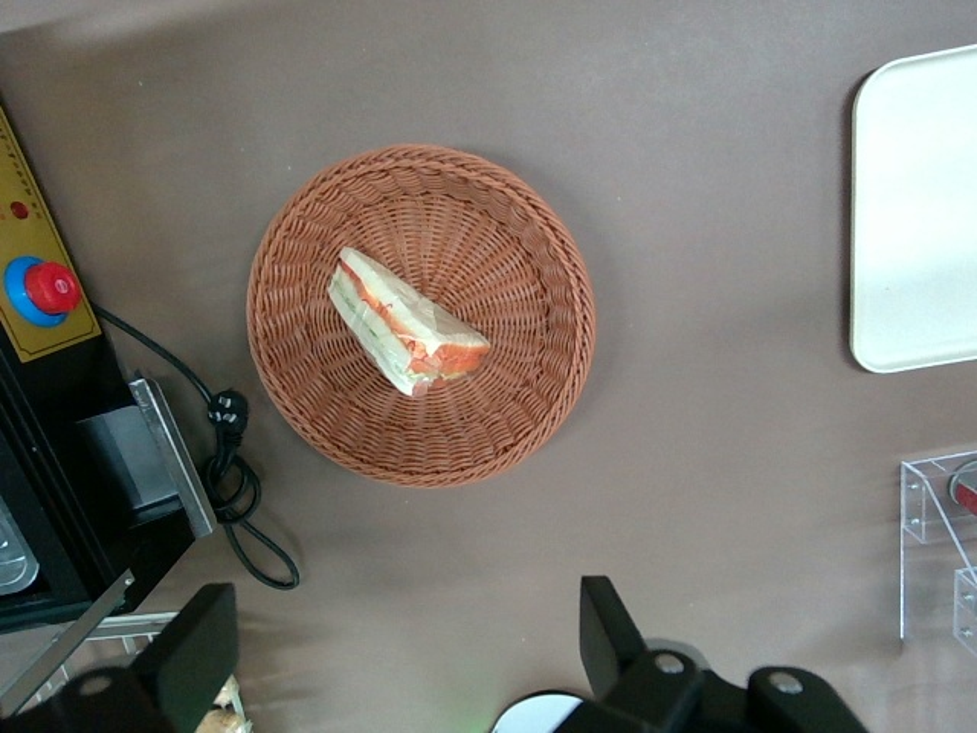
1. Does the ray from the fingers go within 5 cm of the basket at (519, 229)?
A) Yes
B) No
B
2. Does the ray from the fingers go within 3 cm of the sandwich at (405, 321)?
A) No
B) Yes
A
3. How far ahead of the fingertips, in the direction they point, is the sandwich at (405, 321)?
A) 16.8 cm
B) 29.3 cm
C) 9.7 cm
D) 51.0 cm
B
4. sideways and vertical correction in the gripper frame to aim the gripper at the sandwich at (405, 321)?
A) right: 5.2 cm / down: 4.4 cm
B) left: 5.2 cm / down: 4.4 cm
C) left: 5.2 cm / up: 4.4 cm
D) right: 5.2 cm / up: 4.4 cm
C
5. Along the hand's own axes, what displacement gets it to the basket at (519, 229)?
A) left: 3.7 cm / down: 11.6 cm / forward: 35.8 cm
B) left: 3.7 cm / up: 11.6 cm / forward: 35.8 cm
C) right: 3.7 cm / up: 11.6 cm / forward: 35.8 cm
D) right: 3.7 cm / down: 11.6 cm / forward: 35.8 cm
C
